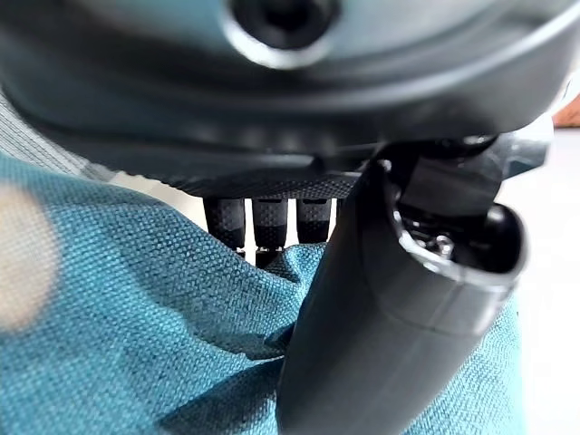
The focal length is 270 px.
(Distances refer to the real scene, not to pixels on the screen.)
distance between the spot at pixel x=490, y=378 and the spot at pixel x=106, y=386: 135 millimeters
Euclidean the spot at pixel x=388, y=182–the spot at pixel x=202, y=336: 72 millimeters
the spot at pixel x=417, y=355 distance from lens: 65 millimeters
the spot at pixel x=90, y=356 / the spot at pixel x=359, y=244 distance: 90 millimeters
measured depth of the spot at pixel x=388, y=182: 68 millimeters
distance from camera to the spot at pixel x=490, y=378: 106 millimeters
